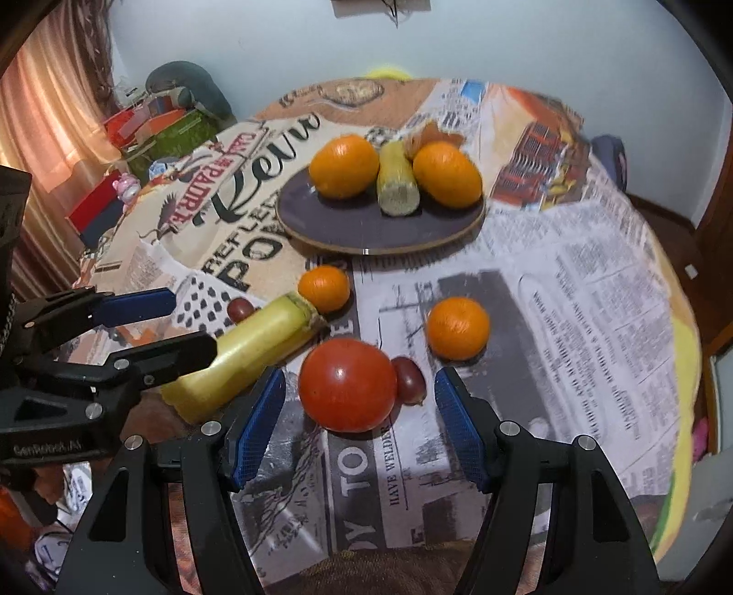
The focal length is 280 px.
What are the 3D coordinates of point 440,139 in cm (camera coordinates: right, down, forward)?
(7.9, -15.8, 23.2)

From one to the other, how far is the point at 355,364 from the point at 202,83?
166.3 cm

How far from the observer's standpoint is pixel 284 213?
23.7cm

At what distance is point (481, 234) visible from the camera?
21.5 cm

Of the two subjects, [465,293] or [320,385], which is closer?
[320,385]

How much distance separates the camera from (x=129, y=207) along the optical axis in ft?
1.12

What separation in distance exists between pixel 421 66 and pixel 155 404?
4.581ft

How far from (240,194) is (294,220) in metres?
0.14

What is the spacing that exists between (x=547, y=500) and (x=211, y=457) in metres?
0.16

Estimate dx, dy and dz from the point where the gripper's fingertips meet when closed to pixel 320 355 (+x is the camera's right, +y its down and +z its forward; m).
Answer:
(-0.019, -0.012, 0.002)

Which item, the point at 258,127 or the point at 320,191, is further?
the point at 258,127

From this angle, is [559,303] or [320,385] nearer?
[320,385]

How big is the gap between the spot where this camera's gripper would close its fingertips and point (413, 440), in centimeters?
4.6

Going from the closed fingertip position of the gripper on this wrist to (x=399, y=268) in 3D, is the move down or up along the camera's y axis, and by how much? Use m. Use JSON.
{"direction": "up", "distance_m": 0.061}

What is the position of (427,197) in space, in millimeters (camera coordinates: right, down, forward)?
(63, -97, 242)

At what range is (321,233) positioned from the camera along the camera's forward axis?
0.735 feet

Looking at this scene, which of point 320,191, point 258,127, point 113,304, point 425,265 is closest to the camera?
point 113,304

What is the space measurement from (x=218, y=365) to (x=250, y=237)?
0.498 ft

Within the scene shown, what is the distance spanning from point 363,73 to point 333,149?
118.7 cm

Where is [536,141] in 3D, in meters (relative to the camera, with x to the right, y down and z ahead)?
(0.252, -0.229, 0.294)

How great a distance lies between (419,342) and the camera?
6.73 inches

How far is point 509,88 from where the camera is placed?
38.1cm

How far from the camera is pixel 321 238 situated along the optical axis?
8.48 inches

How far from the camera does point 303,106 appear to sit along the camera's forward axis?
0.43m

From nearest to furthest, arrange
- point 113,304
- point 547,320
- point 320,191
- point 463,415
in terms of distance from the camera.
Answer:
point 463,415 → point 113,304 → point 547,320 → point 320,191

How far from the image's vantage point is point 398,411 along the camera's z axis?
5.74 inches

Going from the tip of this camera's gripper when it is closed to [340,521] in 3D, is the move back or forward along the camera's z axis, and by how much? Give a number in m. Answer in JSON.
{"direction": "back", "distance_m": 0.019}
